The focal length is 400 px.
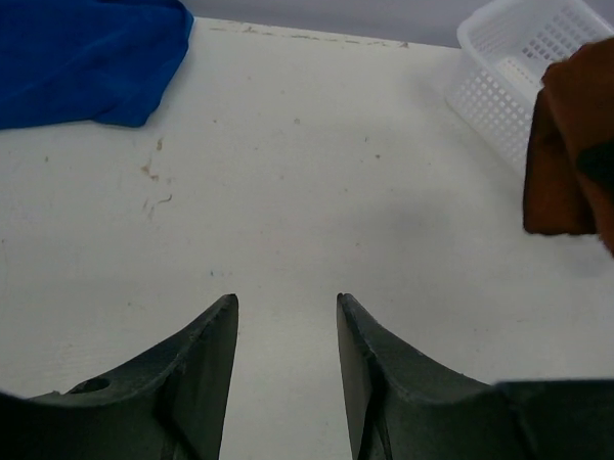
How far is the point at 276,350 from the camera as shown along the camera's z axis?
0.37 m

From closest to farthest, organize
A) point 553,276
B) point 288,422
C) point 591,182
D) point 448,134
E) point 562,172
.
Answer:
point 591,182 < point 562,172 < point 288,422 < point 553,276 < point 448,134

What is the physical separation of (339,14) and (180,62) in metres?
0.24

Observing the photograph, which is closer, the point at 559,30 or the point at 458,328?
the point at 458,328

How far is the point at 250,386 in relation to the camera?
355 millimetres

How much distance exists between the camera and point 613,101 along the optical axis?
0.26 meters

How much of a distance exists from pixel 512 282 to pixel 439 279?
98mm

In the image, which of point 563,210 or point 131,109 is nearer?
point 563,210

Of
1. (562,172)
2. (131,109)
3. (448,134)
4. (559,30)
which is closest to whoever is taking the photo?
(562,172)

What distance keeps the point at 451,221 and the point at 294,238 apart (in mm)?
200

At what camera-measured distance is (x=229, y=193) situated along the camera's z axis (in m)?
0.43

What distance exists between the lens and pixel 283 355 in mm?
373

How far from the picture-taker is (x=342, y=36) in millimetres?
568

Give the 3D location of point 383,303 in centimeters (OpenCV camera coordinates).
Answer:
(8.0, 7.7, 41.9)

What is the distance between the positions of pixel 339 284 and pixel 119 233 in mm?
222

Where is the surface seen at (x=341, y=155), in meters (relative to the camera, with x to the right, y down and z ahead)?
(0.041, -0.089, 0.482)

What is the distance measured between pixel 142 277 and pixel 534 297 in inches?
17.19

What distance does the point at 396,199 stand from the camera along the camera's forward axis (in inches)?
18.74

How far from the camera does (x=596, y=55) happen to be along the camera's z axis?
266mm

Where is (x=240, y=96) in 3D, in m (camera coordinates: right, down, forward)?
(-0.079, -0.161, 0.481)

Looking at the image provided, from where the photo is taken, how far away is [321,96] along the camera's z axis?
0.51 m

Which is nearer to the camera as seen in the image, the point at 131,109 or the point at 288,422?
the point at 288,422

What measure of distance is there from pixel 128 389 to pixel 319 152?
429 millimetres
